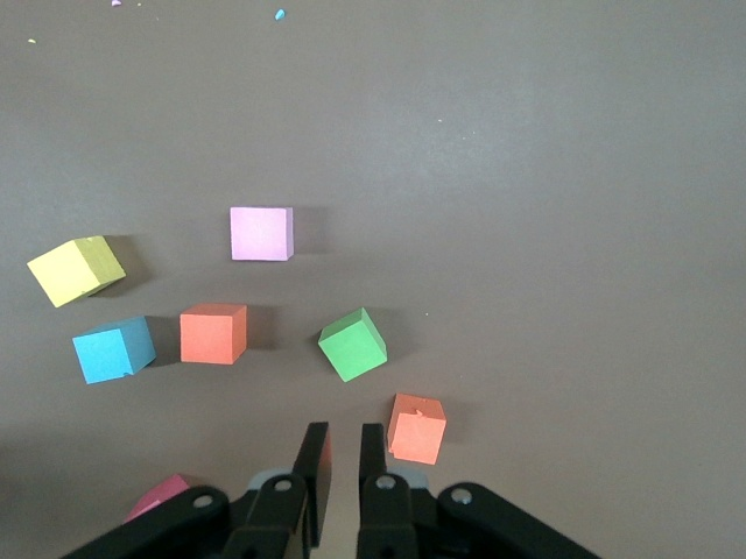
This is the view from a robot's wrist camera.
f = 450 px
True or false: from the camera, it is false that the green cube at (353, 346) is right of the orange block at (213, 326)?
False.
Which way does the orange block at (213, 326) slide in the picture if it's pulled away from the green cube at (353, 346), left or right?
Left.
